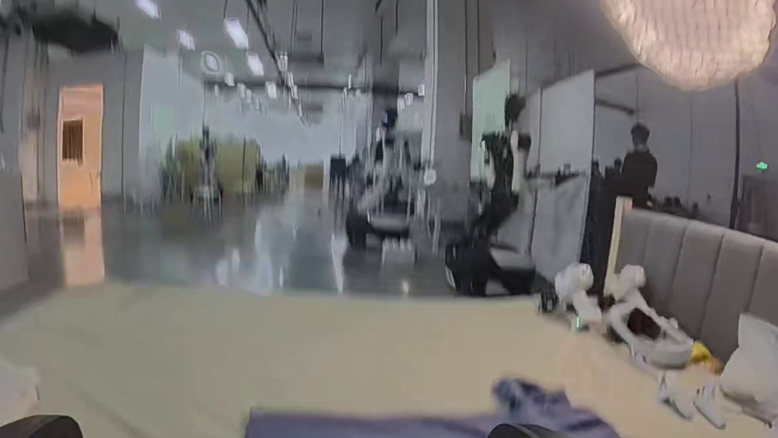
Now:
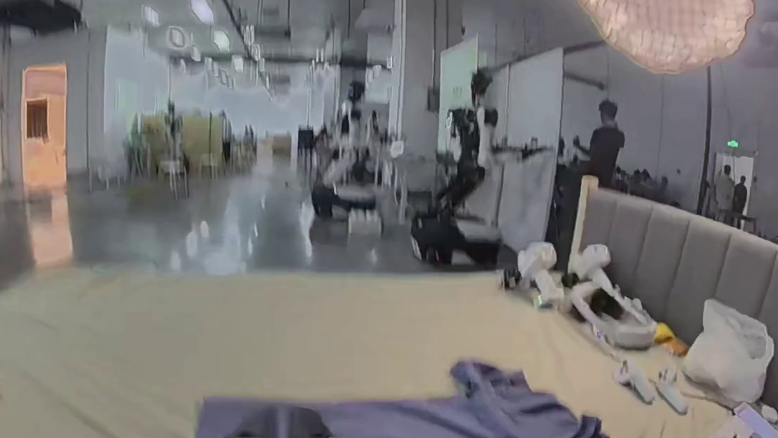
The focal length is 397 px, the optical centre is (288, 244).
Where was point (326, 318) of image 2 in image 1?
[368, 336]
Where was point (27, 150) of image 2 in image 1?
[62, 170]
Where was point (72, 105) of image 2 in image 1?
[108, 127]
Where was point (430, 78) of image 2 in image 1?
[462, 105]
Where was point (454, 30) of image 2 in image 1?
[486, 56]
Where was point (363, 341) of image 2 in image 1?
[406, 359]
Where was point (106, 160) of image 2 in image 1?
[140, 184]
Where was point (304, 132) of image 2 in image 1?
[337, 161]
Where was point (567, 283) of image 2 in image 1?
[604, 305]
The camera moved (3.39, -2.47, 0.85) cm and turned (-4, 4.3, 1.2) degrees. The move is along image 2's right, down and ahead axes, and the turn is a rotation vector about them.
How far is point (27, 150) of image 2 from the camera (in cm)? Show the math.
Same point in image 1: (62, 170)
Lens distortion: too large to triangulate
Depth ~ 635.7 cm
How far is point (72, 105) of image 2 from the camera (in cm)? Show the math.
Same point in image 1: (108, 127)
Lens distortion: too large to triangulate
Depth ~ 634.3 cm
